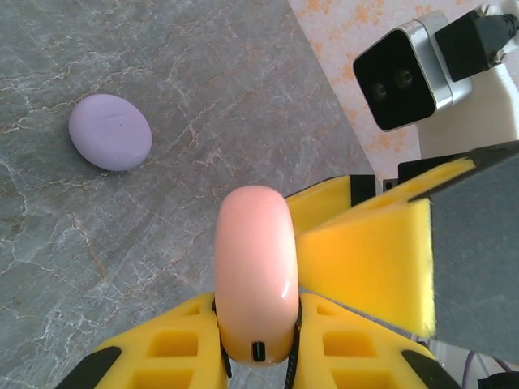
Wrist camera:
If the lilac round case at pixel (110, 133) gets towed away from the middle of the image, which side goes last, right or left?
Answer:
Right
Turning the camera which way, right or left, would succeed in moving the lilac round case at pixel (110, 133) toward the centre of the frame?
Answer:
Left
